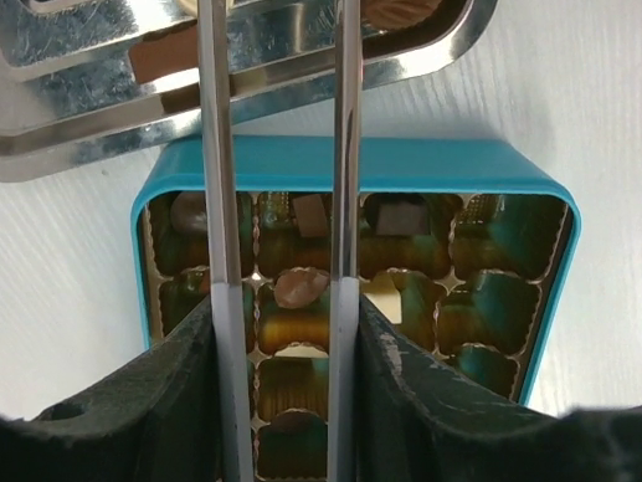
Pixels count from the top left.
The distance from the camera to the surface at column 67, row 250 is 27.2 cm.
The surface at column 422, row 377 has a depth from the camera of 8.9 cm.
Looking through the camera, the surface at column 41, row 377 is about 30.9 cm away.
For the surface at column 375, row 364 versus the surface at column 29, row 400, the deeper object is the surface at column 29, row 400.
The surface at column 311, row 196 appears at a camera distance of 24.4 cm.
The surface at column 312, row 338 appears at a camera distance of 27.5 cm.
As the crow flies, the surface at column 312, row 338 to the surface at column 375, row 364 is 18.3 cm.
